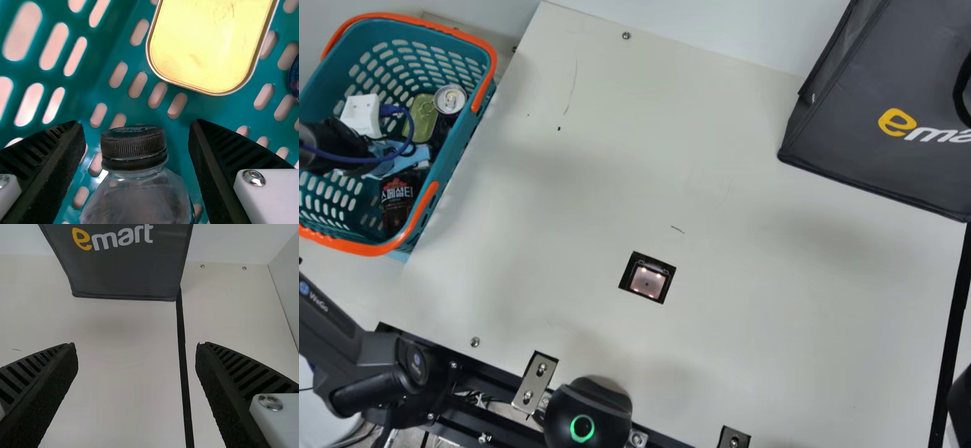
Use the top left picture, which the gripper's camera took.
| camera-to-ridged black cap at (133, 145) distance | 0.094 meters |
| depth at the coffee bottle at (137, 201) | 0.093 meters |
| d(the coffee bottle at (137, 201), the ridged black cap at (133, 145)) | 0.029 meters |
